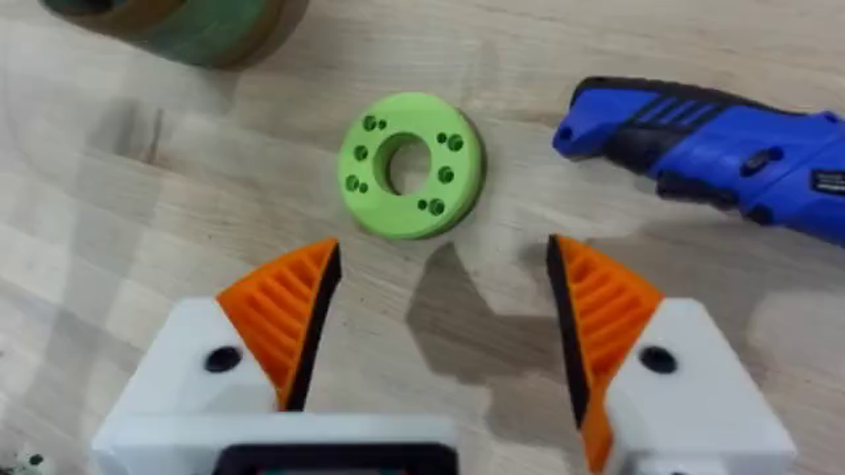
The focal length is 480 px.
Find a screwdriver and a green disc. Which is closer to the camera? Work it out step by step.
Screwdriver: at (714, 139), depth ≈ 21.5 cm
Green disc: at (411, 164), depth ≈ 30.4 cm
Compare the depths: 21.5 < 30.4
Closer: screwdriver
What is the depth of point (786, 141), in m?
0.205
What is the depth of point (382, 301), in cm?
30.6
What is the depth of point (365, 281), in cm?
31.1
